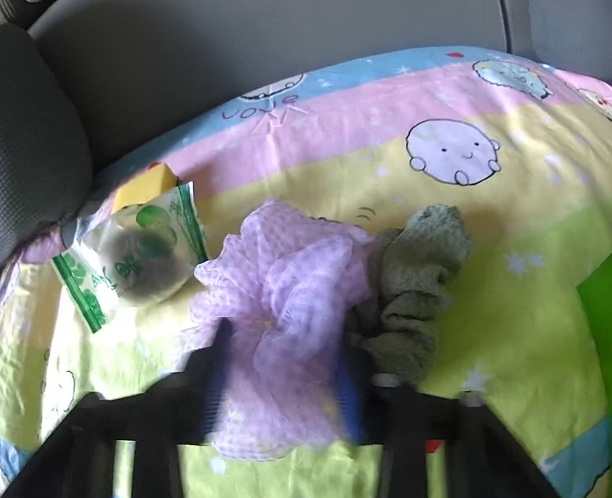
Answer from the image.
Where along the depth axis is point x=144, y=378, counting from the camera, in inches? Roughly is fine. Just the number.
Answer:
6
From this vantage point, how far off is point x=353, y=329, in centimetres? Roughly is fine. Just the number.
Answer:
12
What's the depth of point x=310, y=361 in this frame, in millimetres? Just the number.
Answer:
98
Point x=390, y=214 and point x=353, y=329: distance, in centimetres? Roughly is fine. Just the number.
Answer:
9
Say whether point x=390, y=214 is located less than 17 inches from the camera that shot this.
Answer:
Yes.
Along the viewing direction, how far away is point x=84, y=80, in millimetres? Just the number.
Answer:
296
